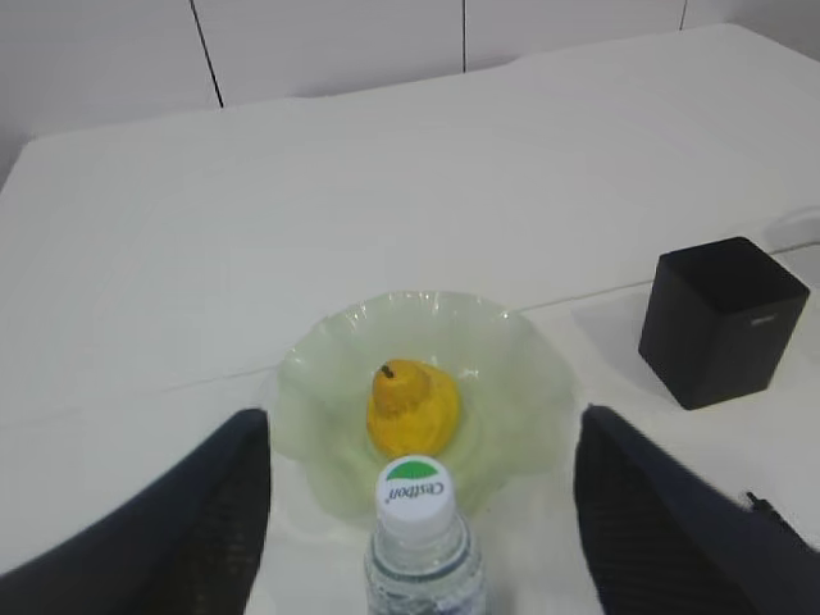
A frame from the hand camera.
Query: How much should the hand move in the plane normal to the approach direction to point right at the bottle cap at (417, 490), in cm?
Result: Left by 0.1 centimetres and down by 9.4 centimetres
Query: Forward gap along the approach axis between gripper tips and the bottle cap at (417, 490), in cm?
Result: 10.5 centimetres
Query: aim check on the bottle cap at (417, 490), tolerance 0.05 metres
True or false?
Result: False
